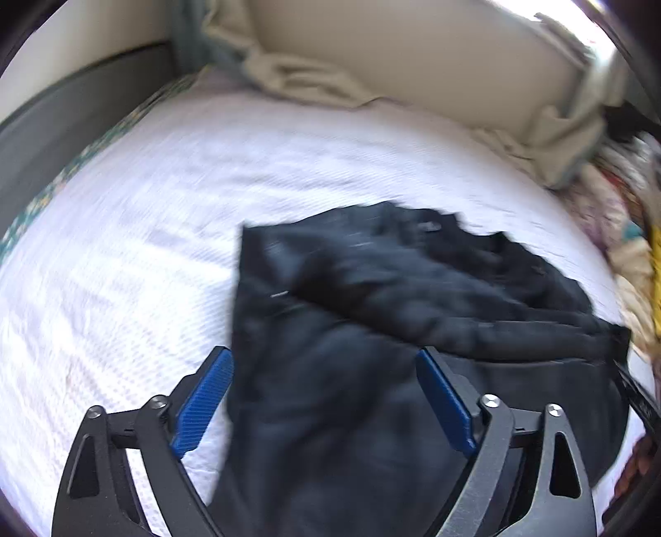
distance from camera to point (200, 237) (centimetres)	26
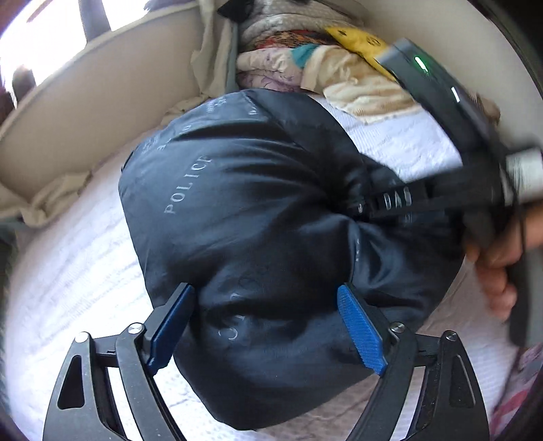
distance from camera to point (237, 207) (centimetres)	14
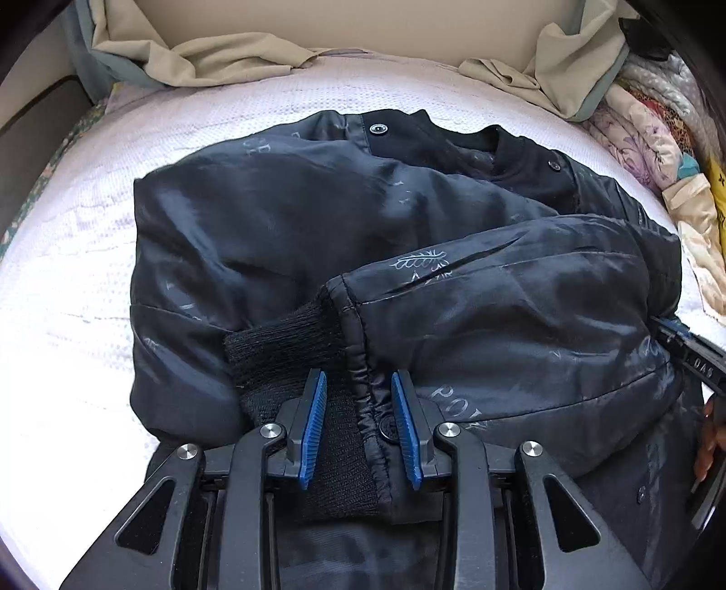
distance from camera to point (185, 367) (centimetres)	11
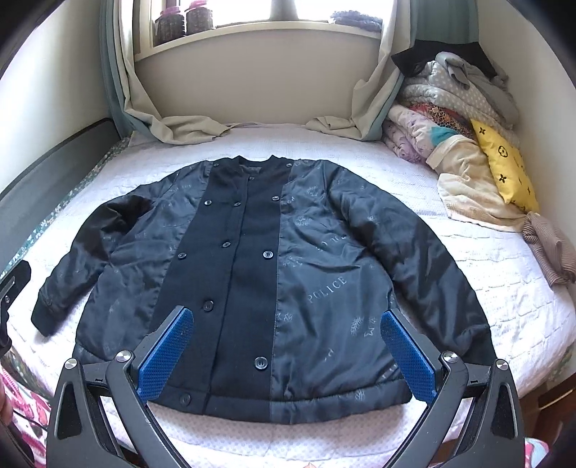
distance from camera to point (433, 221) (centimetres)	41
